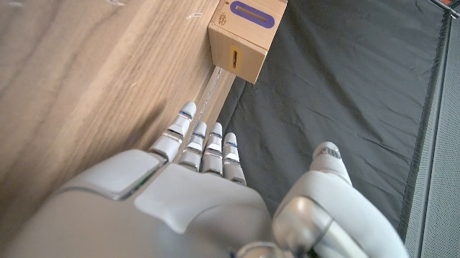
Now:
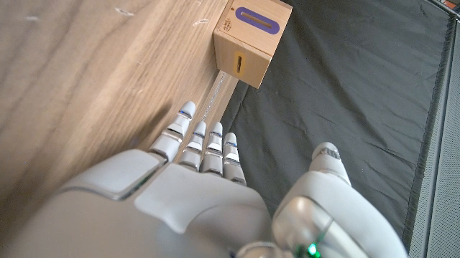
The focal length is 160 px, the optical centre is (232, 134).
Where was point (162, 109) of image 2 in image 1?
[157, 104]
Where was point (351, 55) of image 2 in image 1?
[347, 51]
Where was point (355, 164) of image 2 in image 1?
[352, 160]
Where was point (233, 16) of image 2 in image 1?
[228, 10]
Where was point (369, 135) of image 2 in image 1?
[366, 130]
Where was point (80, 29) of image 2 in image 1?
[67, 17]
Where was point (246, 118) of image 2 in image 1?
[243, 115]
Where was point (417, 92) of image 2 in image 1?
[412, 87]
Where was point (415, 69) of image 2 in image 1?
[410, 64]
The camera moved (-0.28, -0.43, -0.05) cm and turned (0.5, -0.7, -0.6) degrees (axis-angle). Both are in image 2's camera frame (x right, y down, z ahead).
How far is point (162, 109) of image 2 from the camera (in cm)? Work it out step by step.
In image 1: (157, 104)
Lens distortion: small
Without the rotation = (157, 104) rotated by (-0.5, 0.7, 0.6) degrees = (160, 105)
Shift in y = 105 - 109 = -4 px, too small to triangulate
Depth ≈ 17.7 cm
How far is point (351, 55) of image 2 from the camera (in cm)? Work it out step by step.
In image 1: (347, 51)
Lens distortion: small, but non-square pixels can throw off triangulation
Depth ≈ 74.4 cm
